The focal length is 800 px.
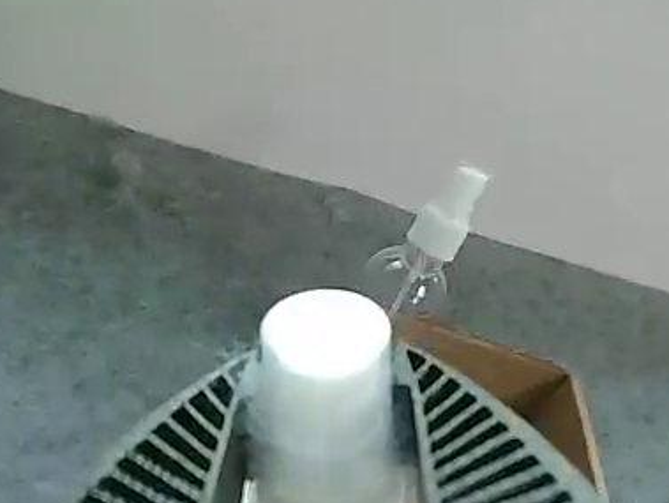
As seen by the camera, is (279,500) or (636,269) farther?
(636,269)

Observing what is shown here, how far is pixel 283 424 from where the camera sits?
0.122m

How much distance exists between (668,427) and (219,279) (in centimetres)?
27.2

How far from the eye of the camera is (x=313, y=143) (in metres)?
0.523

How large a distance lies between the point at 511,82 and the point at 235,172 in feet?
0.600

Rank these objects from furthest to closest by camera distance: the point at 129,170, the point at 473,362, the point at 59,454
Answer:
the point at 129,170 → the point at 473,362 → the point at 59,454

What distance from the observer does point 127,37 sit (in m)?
0.465

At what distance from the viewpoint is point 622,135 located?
0.540 meters

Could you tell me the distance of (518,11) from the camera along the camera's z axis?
1.563 feet

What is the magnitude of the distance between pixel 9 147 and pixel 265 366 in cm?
35.6

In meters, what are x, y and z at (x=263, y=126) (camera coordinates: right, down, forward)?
(-0.045, -0.080, 0.512)

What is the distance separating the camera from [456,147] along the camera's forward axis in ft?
1.757

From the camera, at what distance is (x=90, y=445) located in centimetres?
32.5

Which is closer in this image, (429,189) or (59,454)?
(59,454)

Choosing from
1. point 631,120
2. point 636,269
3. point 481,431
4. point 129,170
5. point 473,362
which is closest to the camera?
point 481,431

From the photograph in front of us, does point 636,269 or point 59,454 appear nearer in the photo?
point 59,454

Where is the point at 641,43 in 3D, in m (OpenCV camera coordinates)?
(0.189, -0.128, 0.497)

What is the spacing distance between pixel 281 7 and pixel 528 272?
0.754ft

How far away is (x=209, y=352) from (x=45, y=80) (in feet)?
0.693

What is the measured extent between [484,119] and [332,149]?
10.1 centimetres

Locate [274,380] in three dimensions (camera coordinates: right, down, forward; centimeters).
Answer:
(-0.9, 2.0, 12.2)

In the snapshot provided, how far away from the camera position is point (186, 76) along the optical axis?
48.4 centimetres

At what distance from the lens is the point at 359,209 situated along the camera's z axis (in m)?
0.506
